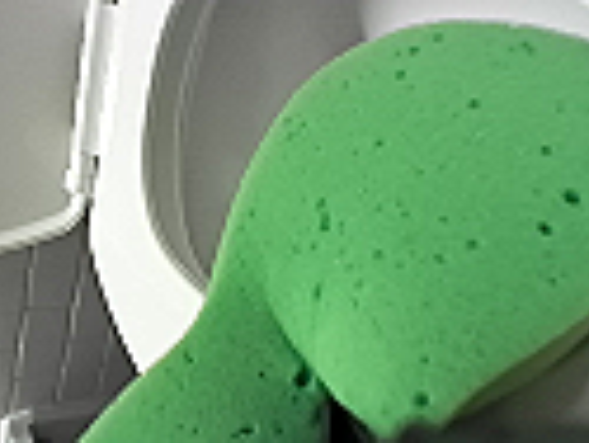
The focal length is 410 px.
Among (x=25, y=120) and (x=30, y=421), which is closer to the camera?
(x=25, y=120)

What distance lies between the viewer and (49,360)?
0.777 m

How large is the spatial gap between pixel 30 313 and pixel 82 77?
549 millimetres

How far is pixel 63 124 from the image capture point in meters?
0.376

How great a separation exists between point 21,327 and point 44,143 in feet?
1.634

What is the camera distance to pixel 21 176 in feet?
1.206

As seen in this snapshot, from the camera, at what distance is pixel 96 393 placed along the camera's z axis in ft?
2.888

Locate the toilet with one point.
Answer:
[129, 247]

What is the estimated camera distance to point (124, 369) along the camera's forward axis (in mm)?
905

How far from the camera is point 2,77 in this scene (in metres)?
0.367

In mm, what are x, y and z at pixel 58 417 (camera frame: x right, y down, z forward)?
(-472, 392, 806)

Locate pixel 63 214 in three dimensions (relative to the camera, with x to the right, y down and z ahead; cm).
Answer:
(-21.3, -0.6, 37.3)

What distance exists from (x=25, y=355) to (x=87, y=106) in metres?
0.613

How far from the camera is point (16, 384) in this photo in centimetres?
75.2

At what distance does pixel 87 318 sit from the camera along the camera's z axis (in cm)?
79.1

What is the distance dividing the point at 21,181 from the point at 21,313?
45.1 centimetres

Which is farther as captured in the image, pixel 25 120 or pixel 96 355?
pixel 96 355
